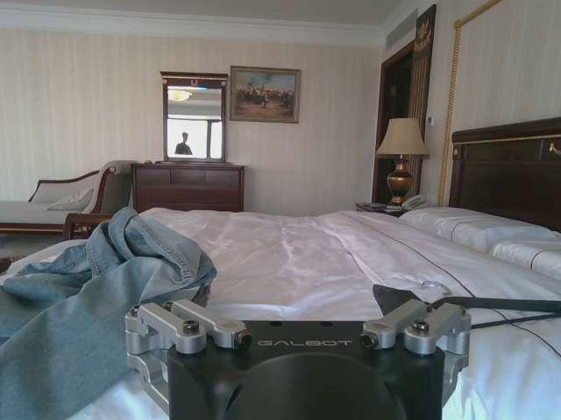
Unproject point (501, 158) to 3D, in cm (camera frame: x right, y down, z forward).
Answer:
(130.6, -30.9, 196.9)

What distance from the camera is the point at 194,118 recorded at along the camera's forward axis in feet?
12.935

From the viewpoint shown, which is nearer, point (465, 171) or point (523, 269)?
point (523, 269)

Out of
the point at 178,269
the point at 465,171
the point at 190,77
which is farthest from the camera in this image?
the point at 190,77

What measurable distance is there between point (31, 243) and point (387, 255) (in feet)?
12.367

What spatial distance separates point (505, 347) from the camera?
0.610 m

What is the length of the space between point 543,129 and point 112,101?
3.974 m

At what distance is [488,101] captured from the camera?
2161 millimetres

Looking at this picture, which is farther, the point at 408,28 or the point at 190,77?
the point at 190,77

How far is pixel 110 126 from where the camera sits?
3928mm

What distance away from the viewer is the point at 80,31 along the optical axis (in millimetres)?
3750

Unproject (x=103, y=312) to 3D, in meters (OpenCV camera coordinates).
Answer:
(-0.291, 0.171, 0.575)

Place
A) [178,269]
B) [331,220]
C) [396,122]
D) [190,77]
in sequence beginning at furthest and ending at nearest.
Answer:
[190,77], [396,122], [331,220], [178,269]

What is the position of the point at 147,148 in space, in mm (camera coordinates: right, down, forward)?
(-1503, -747, 3996)

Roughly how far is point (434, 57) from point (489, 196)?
4.643 ft

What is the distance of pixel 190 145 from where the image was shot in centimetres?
398.8

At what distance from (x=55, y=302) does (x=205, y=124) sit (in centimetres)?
355.4

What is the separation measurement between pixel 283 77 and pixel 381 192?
180.2cm

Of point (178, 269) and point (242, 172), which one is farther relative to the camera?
point (242, 172)

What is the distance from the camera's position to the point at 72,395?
0.513 metres

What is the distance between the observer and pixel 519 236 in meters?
1.573

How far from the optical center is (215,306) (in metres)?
0.828

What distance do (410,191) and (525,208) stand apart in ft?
4.059
